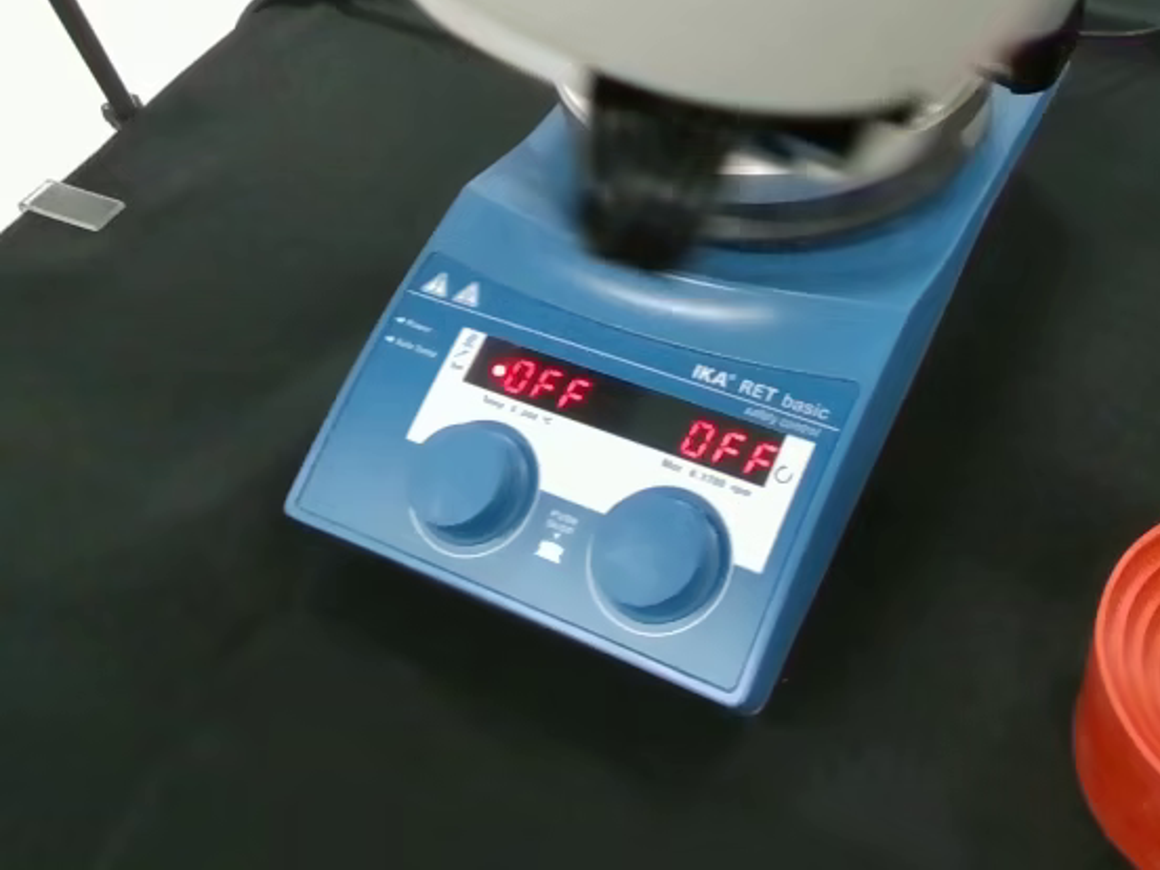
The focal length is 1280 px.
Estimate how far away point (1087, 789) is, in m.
0.330
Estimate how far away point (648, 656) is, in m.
0.346
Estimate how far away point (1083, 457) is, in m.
0.403
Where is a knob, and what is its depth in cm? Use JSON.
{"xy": [660, 555], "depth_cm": 34.4}
